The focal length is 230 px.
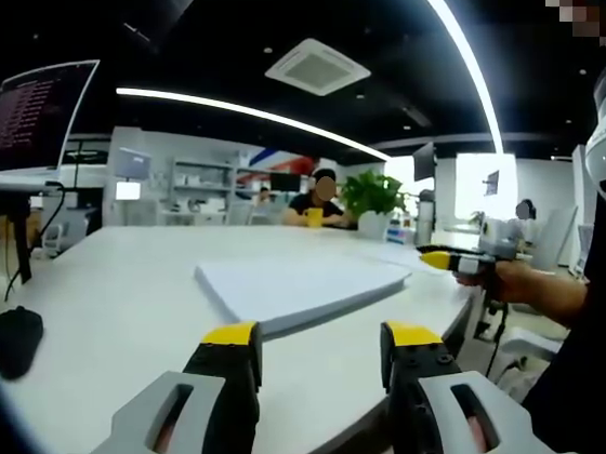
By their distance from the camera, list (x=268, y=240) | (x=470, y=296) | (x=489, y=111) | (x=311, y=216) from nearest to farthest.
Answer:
1. (x=470, y=296)
2. (x=268, y=240)
3. (x=311, y=216)
4. (x=489, y=111)

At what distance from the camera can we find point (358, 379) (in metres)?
0.14

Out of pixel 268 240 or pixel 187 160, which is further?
pixel 187 160

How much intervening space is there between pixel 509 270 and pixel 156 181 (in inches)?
221.96

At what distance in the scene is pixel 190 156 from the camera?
477.9 centimetres

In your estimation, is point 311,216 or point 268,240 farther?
point 311,216

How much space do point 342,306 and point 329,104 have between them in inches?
165.20

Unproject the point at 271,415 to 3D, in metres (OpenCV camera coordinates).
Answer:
(-0.022, 0.113, 0.102)

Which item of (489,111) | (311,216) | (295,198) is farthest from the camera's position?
(489,111)

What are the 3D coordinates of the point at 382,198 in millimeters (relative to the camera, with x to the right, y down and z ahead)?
(340, -124, 934)

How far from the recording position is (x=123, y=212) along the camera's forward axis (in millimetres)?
2164

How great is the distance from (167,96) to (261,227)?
303.4 centimetres

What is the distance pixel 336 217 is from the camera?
1513 mm

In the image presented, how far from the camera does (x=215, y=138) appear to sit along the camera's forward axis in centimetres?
511.5

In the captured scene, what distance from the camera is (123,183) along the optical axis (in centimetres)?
227.4

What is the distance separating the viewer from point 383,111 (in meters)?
3.79

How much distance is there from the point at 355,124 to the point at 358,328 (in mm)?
5037

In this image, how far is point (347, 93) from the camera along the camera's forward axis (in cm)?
327.4

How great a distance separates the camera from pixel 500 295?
0.26 meters

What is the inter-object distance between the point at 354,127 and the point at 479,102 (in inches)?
110.07

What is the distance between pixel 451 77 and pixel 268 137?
4.51 m

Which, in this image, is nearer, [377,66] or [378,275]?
[378,275]

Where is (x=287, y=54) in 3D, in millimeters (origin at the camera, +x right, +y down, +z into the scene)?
(-202, -1843, 1938)
